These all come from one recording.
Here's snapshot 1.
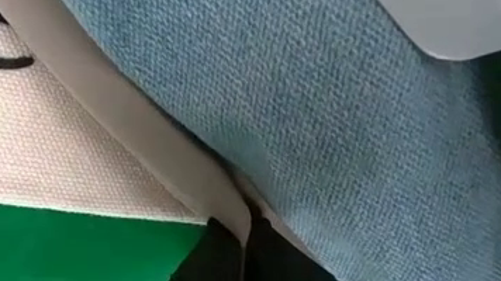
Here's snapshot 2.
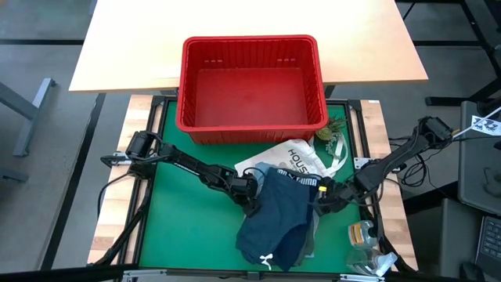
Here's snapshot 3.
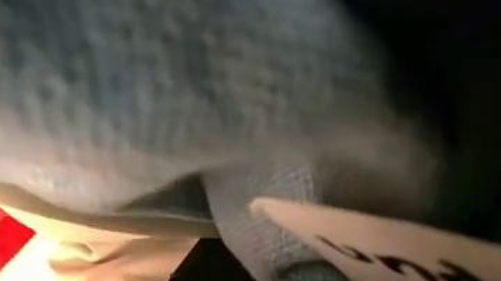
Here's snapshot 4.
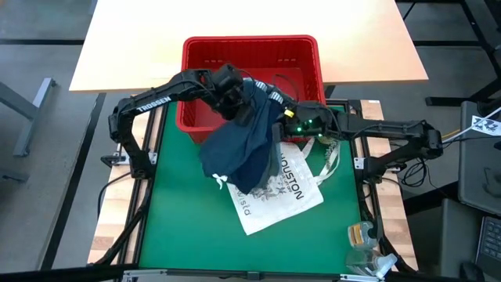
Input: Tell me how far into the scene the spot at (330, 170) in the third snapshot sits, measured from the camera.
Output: In camera coordinates, the spot at (330, 170) in the third snapshot has a depth of 2.6 inches.
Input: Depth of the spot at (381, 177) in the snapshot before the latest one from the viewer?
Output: The z-distance from the camera to the spot at (381, 177) in the snapshot before the latest one is 2.5 inches.
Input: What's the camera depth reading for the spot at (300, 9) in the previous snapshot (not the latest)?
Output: The spot at (300, 9) in the previous snapshot (not the latest) has a depth from the camera of 2.3 inches.
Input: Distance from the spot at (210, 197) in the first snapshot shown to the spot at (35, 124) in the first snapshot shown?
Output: As the crow flies, the spot at (35, 124) in the first snapshot shown to the spot at (210, 197) in the first snapshot shown is 1.6 inches.
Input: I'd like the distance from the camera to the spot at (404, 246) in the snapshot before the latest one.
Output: Along the camera's viewing axis, the spot at (404, 246) in the snapshot before the latest one is 2.4 inches out.
